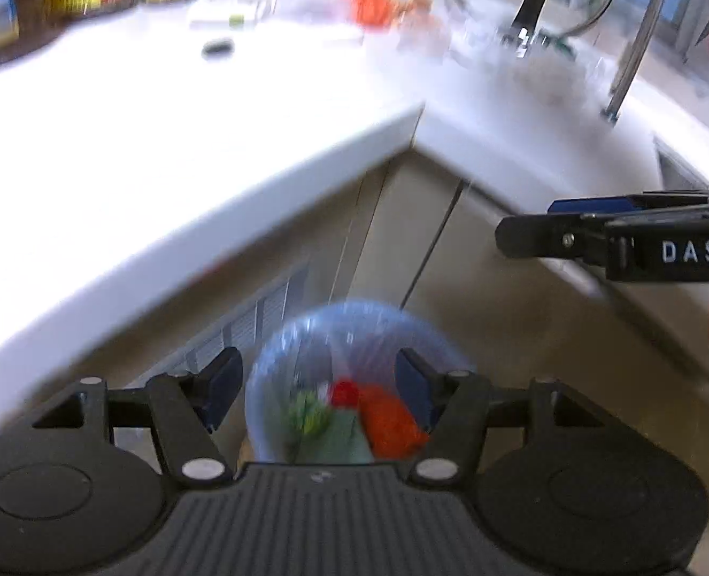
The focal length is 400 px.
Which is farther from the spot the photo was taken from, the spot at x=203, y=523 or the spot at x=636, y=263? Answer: spot at x=636, y=263
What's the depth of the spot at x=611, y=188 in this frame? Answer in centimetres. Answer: 27.9
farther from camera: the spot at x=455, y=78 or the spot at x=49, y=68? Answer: spot at x=455, y=78
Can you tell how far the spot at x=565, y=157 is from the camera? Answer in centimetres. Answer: 28.7
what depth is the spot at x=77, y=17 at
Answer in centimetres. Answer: 29.6
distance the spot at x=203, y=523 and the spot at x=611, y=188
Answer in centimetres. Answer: 35.4
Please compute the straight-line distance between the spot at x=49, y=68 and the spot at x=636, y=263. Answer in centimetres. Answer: 42.1
